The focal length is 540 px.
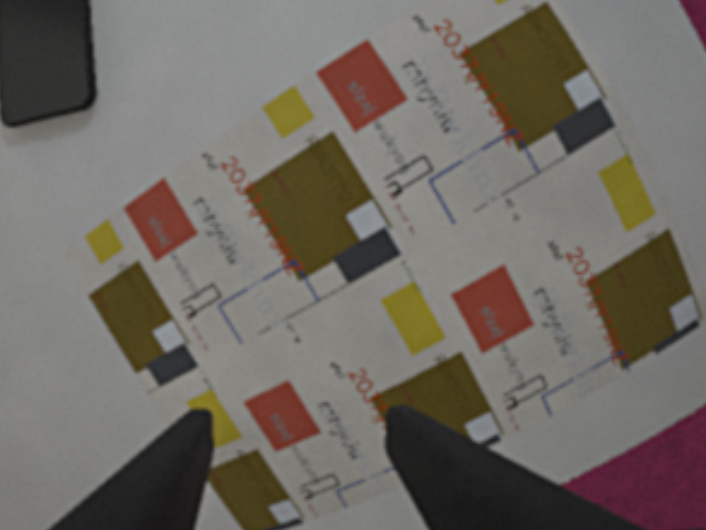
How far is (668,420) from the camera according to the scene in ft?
0.856

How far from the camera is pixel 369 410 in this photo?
0.907 feet

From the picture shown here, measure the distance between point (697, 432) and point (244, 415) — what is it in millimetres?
1269

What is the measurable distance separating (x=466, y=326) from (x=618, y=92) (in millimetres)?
138

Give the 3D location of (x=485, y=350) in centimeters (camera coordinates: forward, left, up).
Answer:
(26.4, -6.7, -4.2)

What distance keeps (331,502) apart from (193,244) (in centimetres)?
16.5

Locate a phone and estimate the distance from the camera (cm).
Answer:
(44, 10), 24.4 cm

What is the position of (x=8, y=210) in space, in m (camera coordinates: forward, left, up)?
(0.278, 0.206, 0.034)

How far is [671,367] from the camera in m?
0.256

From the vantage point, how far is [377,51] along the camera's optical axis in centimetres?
24.3

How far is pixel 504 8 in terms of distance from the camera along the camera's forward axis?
0.763 feet

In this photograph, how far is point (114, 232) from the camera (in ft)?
0.895

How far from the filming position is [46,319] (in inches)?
11.36

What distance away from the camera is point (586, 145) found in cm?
24.1
